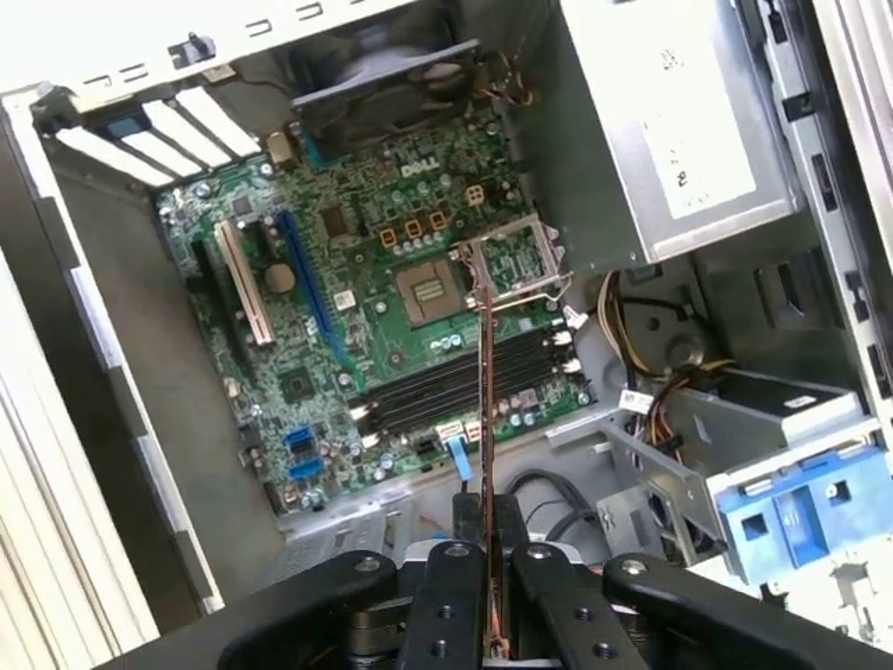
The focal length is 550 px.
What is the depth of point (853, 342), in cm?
25.6
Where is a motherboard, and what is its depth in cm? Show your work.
Location: (332, 275)
Opposite edges: (214, 359), (558, 242)
Span in pixels = sqrt((558 - 214)^2 + (359 - 242)^2) = 363 px
Physical span ≈ 25.1 cm
Distance from the camera = focal length * physical span / span in pixels = 550 * 25.1 / 363 = 38.0 cm
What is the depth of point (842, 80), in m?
0.241
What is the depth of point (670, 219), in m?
0.255
